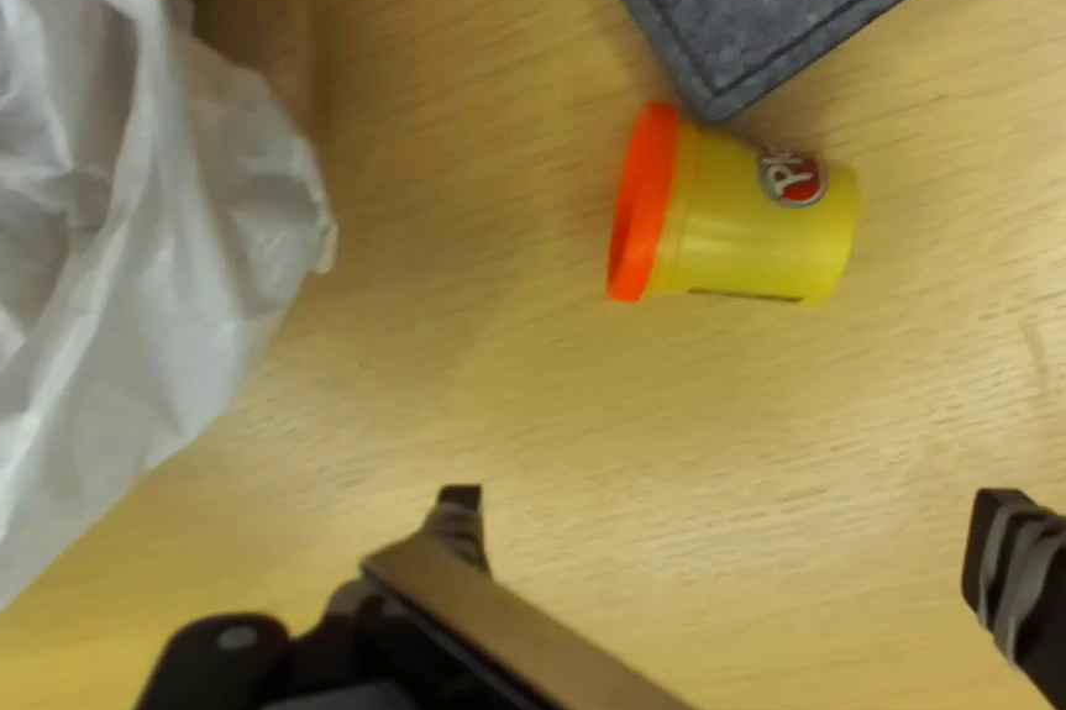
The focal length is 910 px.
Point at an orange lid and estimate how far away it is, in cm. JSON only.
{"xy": [649, 159], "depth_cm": 21.6}
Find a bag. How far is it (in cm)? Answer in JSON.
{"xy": [78, 283], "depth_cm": 20.9}
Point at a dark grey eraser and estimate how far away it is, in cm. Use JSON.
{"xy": [747, 8], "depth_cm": 20.8}
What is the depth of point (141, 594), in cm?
37.8
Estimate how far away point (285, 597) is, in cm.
36.7
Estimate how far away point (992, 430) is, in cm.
28.4
